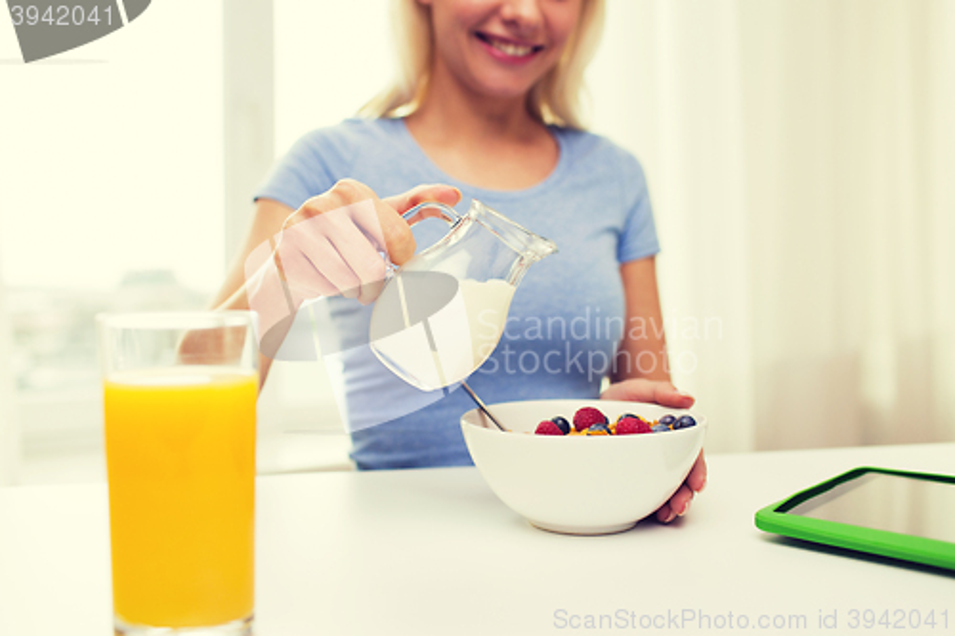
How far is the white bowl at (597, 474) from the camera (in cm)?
60.5
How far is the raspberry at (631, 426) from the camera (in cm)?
64.3
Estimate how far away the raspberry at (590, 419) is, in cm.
71.5
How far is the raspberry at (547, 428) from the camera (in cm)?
65.8
